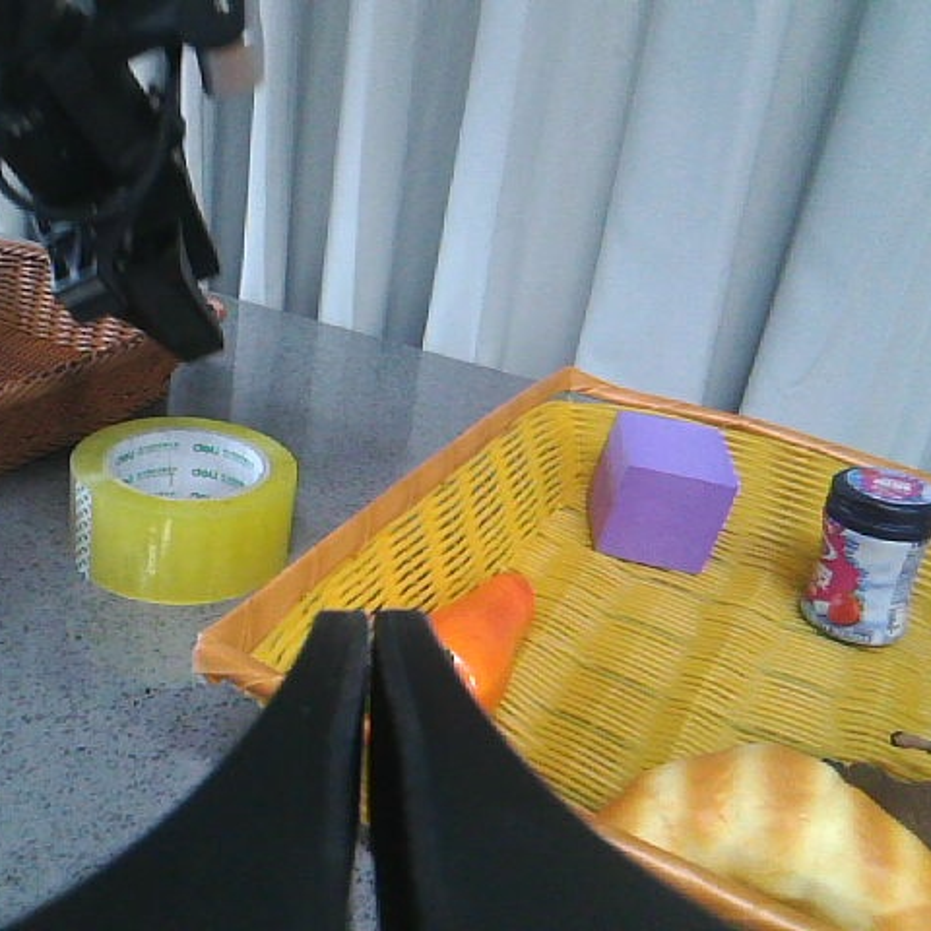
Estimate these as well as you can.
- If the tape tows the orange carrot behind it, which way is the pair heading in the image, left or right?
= left
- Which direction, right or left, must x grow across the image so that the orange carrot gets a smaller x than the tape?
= left
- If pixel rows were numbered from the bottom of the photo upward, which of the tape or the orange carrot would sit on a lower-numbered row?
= the orange carrot
